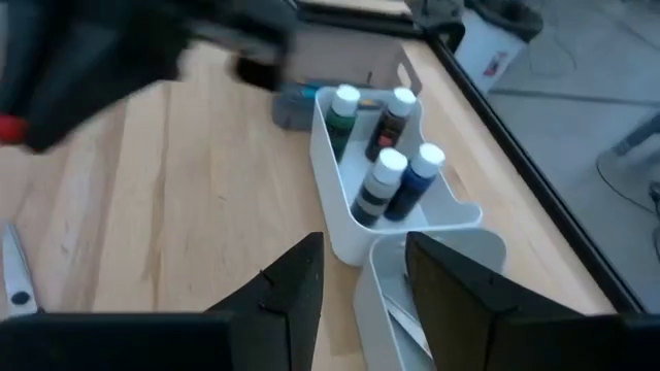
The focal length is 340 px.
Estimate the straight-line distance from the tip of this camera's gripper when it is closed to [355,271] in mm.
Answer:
241

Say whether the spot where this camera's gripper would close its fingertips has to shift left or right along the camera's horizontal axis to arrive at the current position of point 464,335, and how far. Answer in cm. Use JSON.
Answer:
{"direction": "right", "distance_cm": 1.7}

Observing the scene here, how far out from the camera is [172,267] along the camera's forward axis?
0.300m

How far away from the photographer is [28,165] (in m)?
0.327

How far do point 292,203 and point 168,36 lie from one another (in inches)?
9.48

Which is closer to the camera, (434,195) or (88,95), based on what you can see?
(88,95)

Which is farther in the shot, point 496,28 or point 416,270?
point 496,28

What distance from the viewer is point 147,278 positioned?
0.289 m

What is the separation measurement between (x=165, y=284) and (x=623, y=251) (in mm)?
2205

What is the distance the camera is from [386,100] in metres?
0.409

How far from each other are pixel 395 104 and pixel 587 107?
10.116 ft

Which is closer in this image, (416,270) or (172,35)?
(416,270)

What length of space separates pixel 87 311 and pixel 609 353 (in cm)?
32.8

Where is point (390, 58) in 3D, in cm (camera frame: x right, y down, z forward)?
(9.3, -19.9, 51.5)

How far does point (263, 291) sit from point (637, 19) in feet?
17.630

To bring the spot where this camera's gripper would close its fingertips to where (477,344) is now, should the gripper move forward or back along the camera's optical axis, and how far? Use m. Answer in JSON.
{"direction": "back", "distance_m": 0.046}

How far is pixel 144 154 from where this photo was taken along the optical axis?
0.369 metres

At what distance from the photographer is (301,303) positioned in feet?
0.224

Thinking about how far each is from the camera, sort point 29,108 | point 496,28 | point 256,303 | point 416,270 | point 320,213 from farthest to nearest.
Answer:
point 496,28 → point 320,213 → point 29,108 → point 416,270 → point 256,303

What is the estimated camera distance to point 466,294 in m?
0.067

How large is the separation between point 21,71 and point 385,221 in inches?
12.81

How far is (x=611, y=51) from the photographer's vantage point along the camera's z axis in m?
3.426

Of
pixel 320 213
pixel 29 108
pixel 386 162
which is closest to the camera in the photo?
pixel 29 108

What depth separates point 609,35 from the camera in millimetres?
3637

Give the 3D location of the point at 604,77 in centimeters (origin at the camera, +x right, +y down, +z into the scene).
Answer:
(256.2, -102.2, 308.7)

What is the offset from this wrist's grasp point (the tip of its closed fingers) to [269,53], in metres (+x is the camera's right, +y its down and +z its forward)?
(-0.042, -0.088, 0.063)

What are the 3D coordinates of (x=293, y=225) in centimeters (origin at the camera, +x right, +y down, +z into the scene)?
(-3.9, 4.0, 35.7)
